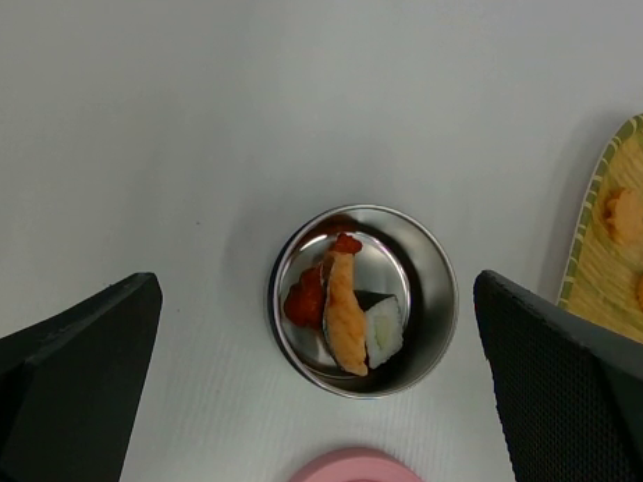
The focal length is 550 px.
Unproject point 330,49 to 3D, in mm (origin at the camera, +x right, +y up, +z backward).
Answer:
(7, 150, -418)

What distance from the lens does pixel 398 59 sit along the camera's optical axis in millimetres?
429

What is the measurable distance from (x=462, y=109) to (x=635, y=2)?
213 millimetres

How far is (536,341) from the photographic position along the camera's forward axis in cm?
10.9

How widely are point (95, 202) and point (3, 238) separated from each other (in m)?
0.062

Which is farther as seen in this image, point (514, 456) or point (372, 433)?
point (372, 433)

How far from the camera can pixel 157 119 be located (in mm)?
383

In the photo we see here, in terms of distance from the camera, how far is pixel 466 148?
0.432 meters

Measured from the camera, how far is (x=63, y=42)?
37.5 centimetres

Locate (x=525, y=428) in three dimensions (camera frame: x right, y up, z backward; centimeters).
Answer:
(4.3, -3.9, -11.6)

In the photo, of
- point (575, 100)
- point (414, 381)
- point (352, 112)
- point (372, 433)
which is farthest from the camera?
point (575, 100)

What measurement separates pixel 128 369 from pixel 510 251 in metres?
0.357

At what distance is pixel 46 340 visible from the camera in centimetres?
9.6

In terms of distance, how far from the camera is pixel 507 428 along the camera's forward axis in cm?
12.7

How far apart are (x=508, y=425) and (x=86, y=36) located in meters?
0.380

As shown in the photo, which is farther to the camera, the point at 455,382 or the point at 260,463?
the point at 455,382

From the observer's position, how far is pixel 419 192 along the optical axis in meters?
0.418

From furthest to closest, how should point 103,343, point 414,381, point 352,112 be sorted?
point 352,112
point 414,381
point 103,343

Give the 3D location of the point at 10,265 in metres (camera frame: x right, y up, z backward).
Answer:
(-0.203, -0.016, -0.350)

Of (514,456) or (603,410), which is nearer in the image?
(603,410)

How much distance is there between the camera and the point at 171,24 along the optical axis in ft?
1.292

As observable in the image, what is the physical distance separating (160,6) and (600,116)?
1.220 ft

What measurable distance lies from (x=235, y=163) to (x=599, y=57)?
333mm
